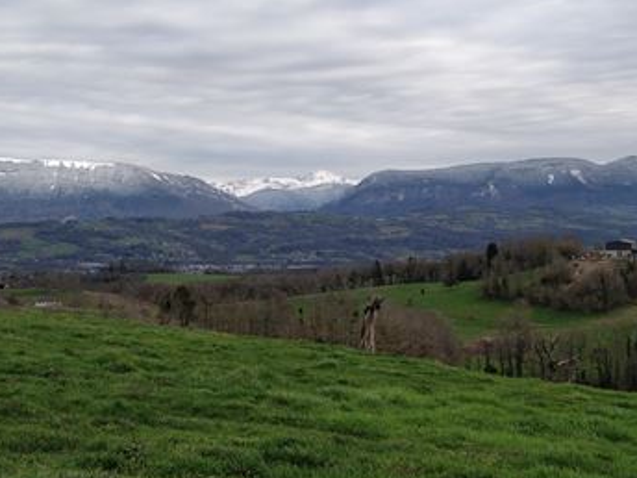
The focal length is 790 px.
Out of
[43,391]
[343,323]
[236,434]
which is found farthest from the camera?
[343,323]

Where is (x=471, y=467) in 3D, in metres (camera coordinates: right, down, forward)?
(2.10, 3.16, 10.86)

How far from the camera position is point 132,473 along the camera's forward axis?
10.1 m

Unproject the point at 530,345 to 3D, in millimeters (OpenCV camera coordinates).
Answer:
(21355, 10824, 80146)

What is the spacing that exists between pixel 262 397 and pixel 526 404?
278 inches

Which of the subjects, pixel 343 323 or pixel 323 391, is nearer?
pixel 323 391

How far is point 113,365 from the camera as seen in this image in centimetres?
1984

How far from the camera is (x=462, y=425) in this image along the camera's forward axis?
15.9 metres

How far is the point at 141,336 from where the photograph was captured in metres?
26.5

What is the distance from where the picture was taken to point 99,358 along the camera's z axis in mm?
20672

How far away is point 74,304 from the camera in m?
75.6

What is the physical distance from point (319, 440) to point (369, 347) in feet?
75.5

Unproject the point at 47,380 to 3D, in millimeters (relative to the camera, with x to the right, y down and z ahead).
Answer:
(-6088, 3184, 17266)

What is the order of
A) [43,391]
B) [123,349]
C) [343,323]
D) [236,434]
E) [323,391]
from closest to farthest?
1. [236,434]
2. [43,391]
3. [323,391]
4. [123,349]
5. [343,323]

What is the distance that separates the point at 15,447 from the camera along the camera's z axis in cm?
1176

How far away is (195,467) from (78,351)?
12.5 m

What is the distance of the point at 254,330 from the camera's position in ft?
232

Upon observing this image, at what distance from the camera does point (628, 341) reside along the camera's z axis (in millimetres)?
79477

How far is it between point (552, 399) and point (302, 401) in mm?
8213

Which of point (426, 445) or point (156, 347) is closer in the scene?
point (426, 445)

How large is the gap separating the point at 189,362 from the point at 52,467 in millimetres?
11533

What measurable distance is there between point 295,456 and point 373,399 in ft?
23.0
